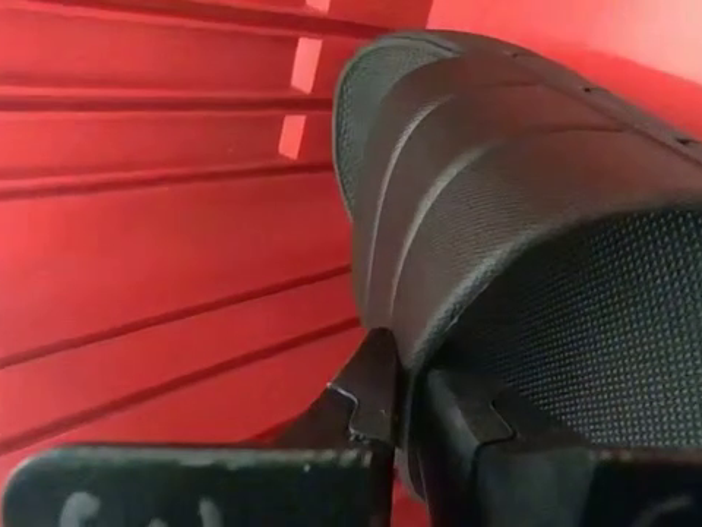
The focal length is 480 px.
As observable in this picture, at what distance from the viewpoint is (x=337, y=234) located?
0.235 meters

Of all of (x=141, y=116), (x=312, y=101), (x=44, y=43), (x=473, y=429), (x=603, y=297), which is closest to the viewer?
(x=473, y=429)

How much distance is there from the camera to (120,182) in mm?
182

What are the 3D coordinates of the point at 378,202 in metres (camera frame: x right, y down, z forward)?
(0.007, -0.016, 0.125)

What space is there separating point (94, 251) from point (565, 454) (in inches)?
7.26

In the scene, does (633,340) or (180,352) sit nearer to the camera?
(633,340)

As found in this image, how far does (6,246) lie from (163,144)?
0.065 metres

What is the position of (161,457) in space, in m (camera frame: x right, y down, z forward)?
(-0.014, 0.014, 0.035)

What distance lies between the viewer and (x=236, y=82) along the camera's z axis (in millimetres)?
192

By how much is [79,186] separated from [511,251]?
159mm

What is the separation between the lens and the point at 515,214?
88mm

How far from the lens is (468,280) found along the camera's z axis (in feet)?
0.278

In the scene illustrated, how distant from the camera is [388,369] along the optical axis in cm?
8.1

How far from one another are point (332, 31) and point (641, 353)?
0.171 m

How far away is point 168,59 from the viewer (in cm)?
17.2

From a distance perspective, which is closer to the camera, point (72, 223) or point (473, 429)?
point (473, 429)

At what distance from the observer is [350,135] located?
0.560 feet

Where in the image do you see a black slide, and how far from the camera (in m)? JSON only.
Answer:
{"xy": [575, 251], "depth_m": 0.102}
